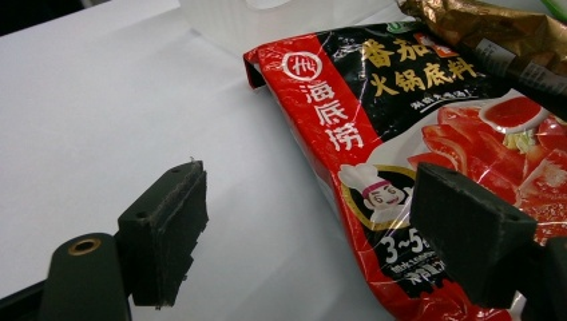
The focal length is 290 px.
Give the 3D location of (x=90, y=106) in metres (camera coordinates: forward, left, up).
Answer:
(0.222, 0.149, 0.042)

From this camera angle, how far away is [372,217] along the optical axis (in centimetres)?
11.9

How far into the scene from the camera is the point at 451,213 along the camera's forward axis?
7.6 cm

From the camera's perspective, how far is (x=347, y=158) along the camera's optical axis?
14.5 centimetres

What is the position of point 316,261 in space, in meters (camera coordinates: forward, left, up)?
(0.137, -0.015, -0.048)

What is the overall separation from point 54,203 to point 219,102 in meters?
0.121

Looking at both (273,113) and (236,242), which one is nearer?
(236,242)

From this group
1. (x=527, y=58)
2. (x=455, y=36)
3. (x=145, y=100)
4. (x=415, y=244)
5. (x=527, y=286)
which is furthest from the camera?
(x=145, y=100)

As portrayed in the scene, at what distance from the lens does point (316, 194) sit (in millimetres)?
161

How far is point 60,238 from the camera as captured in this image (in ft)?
0.494

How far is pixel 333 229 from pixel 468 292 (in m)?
0.080

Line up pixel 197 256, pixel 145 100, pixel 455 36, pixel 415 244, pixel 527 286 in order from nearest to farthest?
pixel 527 286, pixel 415 244, pixel 197 256, pixel 455 36, pixel 145 100

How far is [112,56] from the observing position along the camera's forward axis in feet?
0.881

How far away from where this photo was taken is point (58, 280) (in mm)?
54

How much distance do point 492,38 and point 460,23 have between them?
0.022 meters

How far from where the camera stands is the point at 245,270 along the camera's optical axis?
0.136 meters

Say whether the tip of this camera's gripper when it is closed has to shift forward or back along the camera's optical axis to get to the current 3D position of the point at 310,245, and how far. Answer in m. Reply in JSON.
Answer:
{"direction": "forward", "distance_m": 0.029}

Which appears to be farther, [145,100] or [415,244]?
[145,100]

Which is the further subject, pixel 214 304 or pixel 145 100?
pixel 145 100

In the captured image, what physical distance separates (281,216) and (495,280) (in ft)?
0.333

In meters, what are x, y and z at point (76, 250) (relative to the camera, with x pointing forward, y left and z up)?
(0.063, 0.046, -0.020)

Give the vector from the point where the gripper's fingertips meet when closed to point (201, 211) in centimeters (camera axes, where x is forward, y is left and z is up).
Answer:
(-2.0, 3.6, -0.9)

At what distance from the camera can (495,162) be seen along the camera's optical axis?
0.138 metres

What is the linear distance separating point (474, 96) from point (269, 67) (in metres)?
0.126

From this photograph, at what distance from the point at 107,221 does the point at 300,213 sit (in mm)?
104

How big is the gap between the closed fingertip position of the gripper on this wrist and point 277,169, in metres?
0.062

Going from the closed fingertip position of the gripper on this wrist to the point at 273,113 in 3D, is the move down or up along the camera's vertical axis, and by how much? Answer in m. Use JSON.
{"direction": "up", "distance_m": 0.041}
